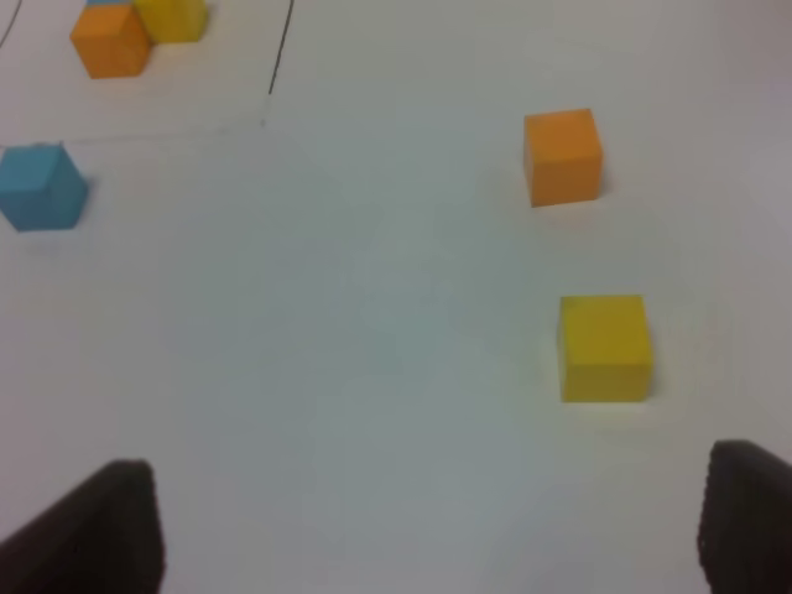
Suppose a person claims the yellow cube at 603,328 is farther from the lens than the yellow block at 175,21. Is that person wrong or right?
wrong
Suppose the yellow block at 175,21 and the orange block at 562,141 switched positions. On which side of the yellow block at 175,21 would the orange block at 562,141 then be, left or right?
left
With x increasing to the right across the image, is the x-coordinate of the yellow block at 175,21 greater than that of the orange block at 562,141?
no
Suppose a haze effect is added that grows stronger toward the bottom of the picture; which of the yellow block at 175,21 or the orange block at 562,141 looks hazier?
the orange block
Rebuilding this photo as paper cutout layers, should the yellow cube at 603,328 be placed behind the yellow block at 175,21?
no
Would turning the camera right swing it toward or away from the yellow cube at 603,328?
toward
